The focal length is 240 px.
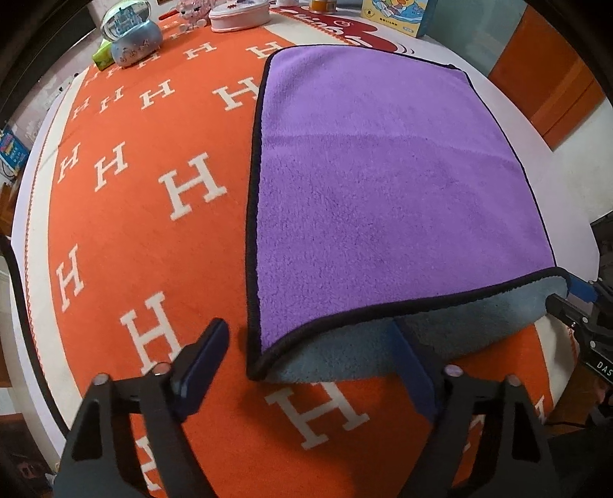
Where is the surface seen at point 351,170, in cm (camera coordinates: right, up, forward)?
(3.1, 6.1, 15.1)

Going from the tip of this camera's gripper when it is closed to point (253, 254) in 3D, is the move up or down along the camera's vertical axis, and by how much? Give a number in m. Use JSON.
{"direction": "up", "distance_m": 0.038}

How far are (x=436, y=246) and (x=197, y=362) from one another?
0.491 ft

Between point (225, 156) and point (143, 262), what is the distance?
0.10m

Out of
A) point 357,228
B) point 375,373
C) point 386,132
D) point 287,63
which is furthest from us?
point 287,63

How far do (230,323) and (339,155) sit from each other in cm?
13.2

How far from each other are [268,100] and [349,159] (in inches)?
3.58

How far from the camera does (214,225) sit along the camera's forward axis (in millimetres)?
145

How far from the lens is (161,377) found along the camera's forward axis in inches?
2.50

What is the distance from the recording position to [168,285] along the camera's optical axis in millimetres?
134

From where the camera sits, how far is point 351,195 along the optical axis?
14.6cm

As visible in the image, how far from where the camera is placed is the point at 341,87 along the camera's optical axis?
176 mm

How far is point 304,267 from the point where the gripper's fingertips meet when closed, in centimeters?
3.1

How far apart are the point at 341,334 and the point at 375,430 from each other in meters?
0.07

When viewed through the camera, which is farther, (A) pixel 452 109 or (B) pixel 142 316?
(A) pixel 452 109

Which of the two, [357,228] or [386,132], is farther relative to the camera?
[386,132]

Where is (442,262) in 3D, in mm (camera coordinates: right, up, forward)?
(89, -2, 136)

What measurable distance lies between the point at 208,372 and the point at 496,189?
0.825ft

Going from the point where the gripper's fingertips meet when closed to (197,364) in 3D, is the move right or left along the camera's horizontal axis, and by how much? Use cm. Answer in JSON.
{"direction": "left", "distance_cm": 4.0}

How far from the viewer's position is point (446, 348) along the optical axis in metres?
0.12

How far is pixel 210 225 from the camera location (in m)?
0.14

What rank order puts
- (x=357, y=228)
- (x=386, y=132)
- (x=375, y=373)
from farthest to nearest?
(x=386, y=132)
(x=357, y=228)
(x=375, y=373)

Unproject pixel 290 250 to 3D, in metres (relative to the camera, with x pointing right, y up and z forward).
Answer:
(-0.009, 0.005, 0.136)

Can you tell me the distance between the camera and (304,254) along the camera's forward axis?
136 millimetres

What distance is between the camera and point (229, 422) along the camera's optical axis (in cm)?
11.4

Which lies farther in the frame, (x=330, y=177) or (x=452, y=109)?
(x=452, y=109)

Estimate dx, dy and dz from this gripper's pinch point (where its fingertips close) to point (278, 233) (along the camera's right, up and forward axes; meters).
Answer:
(-0.016, 0.051, 0.008)
